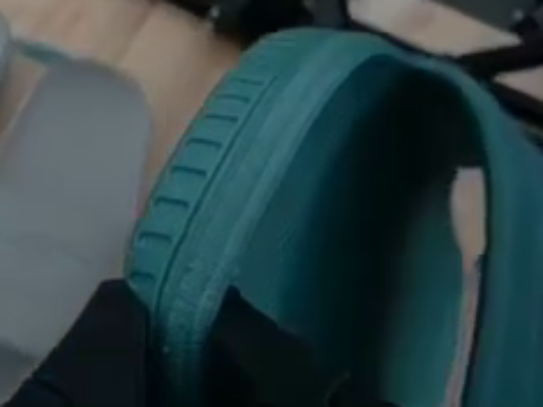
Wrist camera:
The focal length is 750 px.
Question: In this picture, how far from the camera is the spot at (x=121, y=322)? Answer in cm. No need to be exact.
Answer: 9 cm

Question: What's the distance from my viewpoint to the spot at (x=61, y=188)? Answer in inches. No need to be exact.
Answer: 16 in

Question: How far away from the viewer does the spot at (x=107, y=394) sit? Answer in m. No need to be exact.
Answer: 0.07 m

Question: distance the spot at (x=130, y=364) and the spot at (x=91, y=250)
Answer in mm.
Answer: 284 mm

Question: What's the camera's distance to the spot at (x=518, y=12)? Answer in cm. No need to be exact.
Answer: 256 cm

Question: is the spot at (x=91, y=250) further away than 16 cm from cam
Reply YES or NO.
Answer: YES

